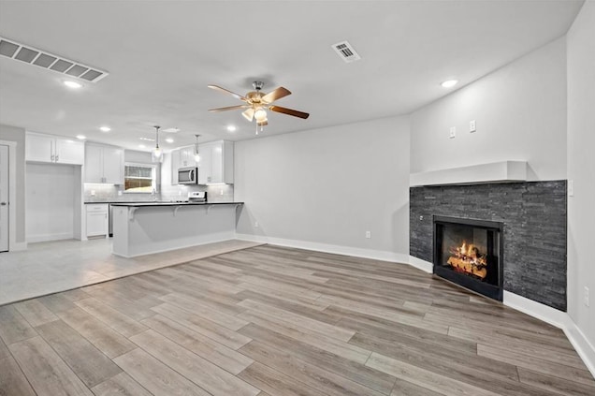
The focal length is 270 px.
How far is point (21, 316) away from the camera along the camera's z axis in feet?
8.35

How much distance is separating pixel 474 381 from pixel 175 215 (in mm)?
5614

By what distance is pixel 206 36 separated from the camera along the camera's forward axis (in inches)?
93.5

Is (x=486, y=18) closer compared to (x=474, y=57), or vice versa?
(x=486, y=18)

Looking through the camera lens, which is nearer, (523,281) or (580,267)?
(580,267)

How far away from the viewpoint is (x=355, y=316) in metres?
2.58

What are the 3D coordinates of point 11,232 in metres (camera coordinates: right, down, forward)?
(-5.81, 0.71, 5.47)

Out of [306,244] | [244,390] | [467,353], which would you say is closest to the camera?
[244,390]

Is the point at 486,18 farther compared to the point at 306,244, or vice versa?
the point at 306,244

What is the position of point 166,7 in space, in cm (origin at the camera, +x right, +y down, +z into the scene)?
(-98, -142, 202)

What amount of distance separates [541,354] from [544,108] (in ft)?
7.07

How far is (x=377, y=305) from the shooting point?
2.84 m

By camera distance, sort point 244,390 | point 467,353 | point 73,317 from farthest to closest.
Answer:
point 73,317
point 467,353
point 244,390

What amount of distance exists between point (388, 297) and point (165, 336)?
7.56 feet

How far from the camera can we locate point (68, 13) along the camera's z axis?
6.87 ft

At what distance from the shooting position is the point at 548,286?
8.08ft

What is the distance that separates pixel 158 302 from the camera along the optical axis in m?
2.90

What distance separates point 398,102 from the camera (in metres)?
4.06

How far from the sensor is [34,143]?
6049mm

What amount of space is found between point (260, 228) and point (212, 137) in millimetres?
2525

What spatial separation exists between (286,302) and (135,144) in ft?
22.1

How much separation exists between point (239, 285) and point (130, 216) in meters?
2.83

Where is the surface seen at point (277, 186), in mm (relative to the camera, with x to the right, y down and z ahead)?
(-475, -263, 6348)
